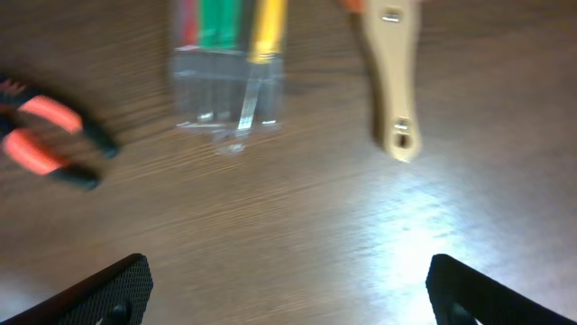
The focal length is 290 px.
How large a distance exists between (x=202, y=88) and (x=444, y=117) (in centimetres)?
19.3

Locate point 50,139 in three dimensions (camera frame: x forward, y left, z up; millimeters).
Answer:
(217, 176, 16)

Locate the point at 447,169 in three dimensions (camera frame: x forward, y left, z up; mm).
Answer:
(245, -136, -7)

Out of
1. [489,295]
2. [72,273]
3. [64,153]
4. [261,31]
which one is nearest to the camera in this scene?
[489,295]

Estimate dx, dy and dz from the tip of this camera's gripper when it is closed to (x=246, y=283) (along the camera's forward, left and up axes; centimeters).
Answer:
(16.0, 3.4, -7.1)

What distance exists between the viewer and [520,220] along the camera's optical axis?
0.858ft

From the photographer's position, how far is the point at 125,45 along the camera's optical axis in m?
0.207

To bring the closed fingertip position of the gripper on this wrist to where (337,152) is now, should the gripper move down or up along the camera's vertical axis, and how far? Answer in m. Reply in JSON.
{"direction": "up", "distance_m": 0.042}

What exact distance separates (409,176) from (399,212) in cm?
3.3

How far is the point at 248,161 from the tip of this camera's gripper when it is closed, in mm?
144

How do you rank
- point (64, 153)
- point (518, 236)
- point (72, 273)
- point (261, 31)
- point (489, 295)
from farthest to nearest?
point (518, 236)
point (72, 273)
point (64, 153)
point (261, 31)
point (489, 295)

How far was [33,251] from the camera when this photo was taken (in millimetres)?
235

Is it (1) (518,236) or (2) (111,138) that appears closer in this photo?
(2) (111,138)

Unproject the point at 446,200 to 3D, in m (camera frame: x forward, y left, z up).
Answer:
(0.251, -0.139, -0.034)

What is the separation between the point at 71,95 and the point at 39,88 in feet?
0.072

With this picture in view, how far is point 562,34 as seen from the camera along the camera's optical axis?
0.748 ft

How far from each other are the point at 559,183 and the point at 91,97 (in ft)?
1.288

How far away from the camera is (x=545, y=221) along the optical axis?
26.4cm

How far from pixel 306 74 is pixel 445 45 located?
0.360 ft

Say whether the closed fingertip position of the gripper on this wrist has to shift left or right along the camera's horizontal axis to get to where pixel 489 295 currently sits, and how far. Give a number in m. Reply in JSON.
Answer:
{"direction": "right", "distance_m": 0.047}

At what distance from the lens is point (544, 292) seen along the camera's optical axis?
0.280 metres

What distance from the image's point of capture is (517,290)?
10.93 inches

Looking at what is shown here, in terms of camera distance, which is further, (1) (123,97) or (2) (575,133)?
(2) (575,133)

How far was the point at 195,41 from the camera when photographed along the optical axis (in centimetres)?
20.8

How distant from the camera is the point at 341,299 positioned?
0.265m

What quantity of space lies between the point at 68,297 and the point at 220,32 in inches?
7.30
